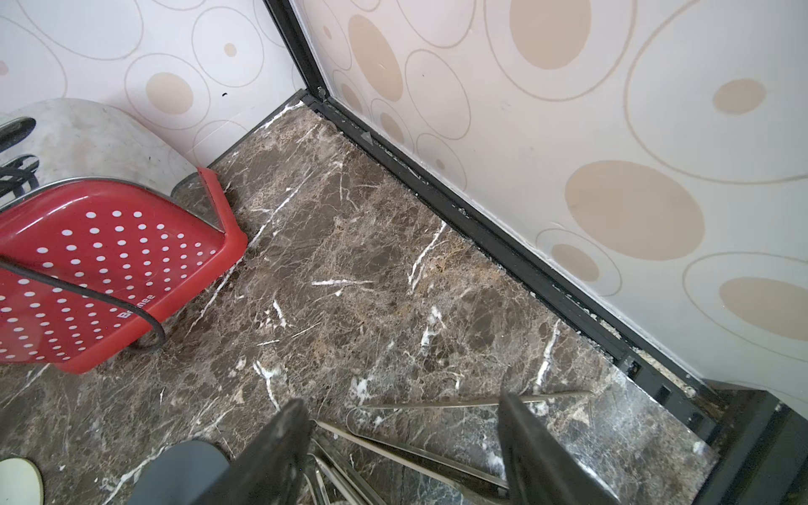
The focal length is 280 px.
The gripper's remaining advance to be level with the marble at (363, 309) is 8.7 inches.
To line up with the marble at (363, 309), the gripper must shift left.
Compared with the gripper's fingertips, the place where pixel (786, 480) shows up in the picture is lower.
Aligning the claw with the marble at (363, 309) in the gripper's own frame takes 2.0 inches to the left and 5.1 inches down.
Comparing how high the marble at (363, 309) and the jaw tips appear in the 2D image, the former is higher.
